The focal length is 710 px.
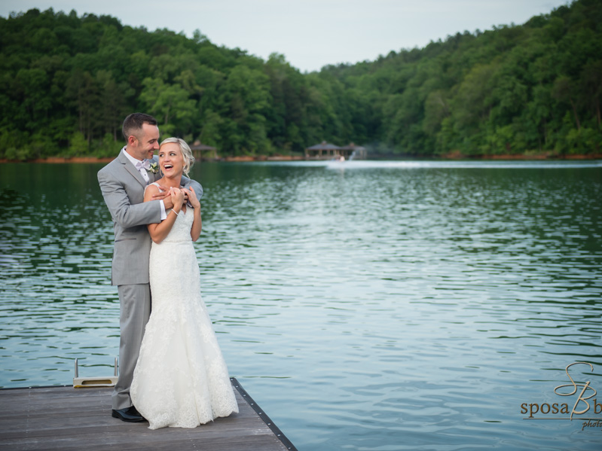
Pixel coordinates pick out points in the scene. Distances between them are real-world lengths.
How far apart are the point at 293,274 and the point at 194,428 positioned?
35.6 ft

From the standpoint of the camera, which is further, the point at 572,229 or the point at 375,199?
the point at 375,199

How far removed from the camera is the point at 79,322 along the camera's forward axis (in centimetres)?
1190

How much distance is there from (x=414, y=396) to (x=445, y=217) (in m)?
21.3

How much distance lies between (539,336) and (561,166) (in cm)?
7376

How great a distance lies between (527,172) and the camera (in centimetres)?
6639

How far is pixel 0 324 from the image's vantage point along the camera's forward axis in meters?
11.8

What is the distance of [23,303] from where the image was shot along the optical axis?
43.9ft

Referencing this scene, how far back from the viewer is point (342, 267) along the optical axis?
1695cm

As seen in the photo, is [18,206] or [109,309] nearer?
[109,309]

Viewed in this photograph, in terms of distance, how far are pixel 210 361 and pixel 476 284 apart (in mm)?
10072

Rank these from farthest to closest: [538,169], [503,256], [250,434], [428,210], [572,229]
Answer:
[538,169], [428,210], [572,229], [503,256], [250,434]

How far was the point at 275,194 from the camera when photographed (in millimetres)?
43628

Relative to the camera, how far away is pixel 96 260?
1809 cm

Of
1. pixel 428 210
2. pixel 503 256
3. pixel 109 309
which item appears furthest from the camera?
pixel 428 210

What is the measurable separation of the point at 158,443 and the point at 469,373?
16.8 ft

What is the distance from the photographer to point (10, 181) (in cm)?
5745

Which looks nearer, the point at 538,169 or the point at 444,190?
the point at 444,190

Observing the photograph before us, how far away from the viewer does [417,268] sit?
55.1ft

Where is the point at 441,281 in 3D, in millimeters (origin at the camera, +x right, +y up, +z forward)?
(2967, -1196, 15036)

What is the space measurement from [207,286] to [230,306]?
6.34ft

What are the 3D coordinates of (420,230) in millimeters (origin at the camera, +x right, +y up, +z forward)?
(4117, -183, 24572)

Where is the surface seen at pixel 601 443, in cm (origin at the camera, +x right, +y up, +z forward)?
(300, -217, 707)
